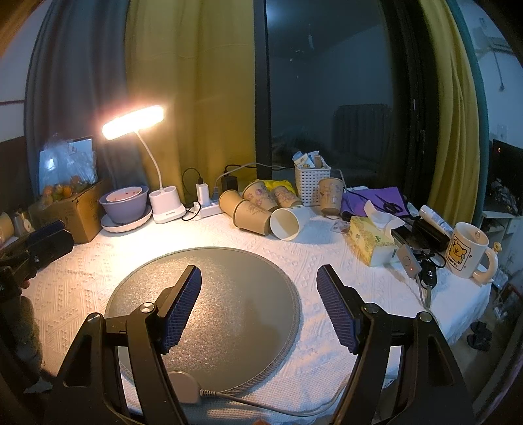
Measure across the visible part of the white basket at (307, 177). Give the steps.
True size ≈ 11.3 cm
Edge pixels: (312, 168), (317, 205)
Apparent size = sqrt((317 - 312)^2 + (205 - 168)^2) = 37 px
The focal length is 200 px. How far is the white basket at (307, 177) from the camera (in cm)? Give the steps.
Distance from the camera = focal length * true size / apparent size = 200 * 11.3 / 37 = 61.1 cm
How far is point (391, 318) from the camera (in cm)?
6.5
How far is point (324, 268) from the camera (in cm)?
10.7
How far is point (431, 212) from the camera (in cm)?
36.4
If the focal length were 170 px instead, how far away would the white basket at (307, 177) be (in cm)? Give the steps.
Distance from the camera = focal length * true size / apparent size = 170 * 11.3 / 37 = 51.9 cm
